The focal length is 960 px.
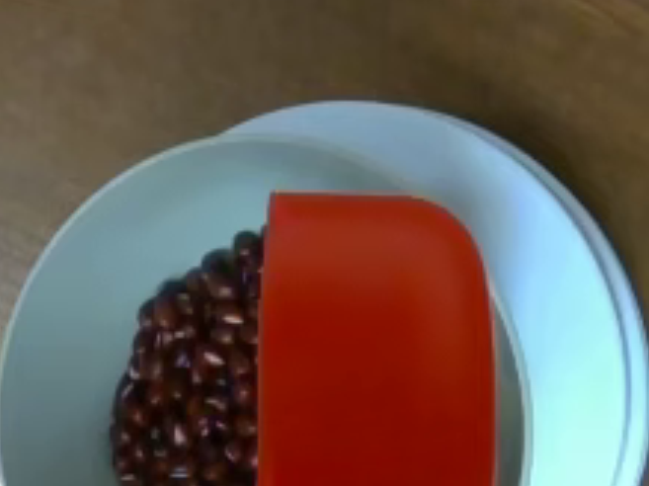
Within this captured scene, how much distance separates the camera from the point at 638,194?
260 mm

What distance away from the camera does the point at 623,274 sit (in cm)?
23.7

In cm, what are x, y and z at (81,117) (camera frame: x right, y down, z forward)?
(-8.0, -4.1, 31.5)

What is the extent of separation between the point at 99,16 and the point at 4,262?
8.7cm

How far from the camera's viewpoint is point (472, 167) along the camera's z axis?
0.763 ft

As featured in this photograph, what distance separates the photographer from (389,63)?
285 mm

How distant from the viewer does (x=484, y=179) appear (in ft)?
0.757

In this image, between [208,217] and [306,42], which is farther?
[306,42]

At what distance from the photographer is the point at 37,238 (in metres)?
0.316

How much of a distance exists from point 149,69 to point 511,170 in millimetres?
133

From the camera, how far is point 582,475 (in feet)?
0.716

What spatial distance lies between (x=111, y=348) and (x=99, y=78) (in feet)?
0.374

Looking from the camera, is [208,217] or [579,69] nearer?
[208,217]

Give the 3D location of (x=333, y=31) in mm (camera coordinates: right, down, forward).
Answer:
(2, -62, 292)

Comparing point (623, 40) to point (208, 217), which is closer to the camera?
point (208, 217)

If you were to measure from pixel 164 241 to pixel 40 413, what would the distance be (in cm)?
5.0

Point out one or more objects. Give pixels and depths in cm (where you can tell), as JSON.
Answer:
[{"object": "beans", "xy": [194, 419], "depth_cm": 23.1}, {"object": "red scoop", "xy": [368, 404]}]

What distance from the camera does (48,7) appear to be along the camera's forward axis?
32.4 centimetres
